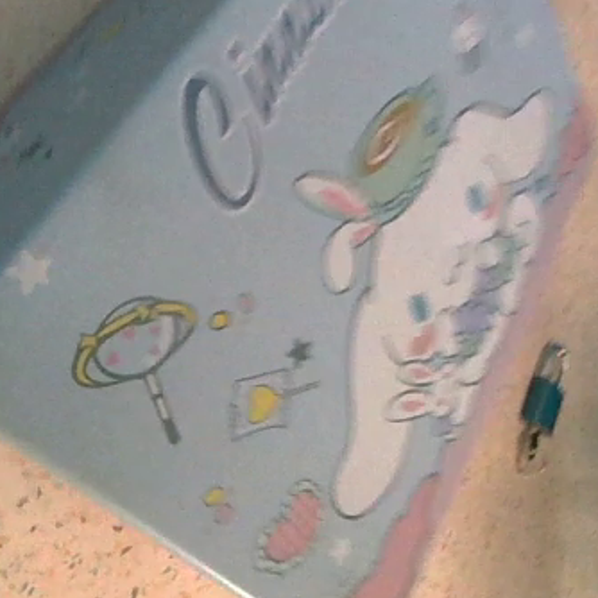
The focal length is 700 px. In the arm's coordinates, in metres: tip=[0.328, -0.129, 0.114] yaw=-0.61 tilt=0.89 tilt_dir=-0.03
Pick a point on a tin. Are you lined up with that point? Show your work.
Tin: at (278, 233)
Going straight down, the gripper lands at: (161, 456)
Offset right in the image ≈ 0.026 m
Offset up in the image ≈ 0.036 m
Image right, in the arm's axes = (cos(yaw), sin(yaw)) = (cos(-0.61), sin(-0.61)) = (0.820, -0.573)
Image up, in the arm's axes = (-sin(yaw), cos(yaw)) = (0.573, 0.820)
Move = offset right × image right + offset up × image up = 0.026 × (0.820, -0.573) + 0.036 × (0.573, 0.820) = (0.042, 0.015) m
Target = tip + move = (0.328, -0.129) + (0.042, 0.015) = (0.370, -0.114) m
Length of the move = √(0.042² + 0.015²) = 0.045 m
Lined up (within 0.02 m)? 0.045 ≥ 0.02, so no
